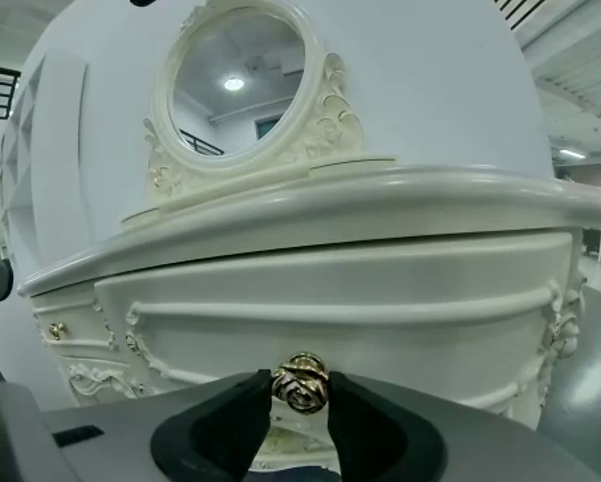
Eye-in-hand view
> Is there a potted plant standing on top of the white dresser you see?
No, there is no potted plant on top of the dresser.
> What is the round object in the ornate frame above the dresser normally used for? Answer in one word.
Reflection
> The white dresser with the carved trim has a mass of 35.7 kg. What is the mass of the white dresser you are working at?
The white dresser has a mass of 35.7 kg.
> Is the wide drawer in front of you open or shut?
The wide drawer is shut.
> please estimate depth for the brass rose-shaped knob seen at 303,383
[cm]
8
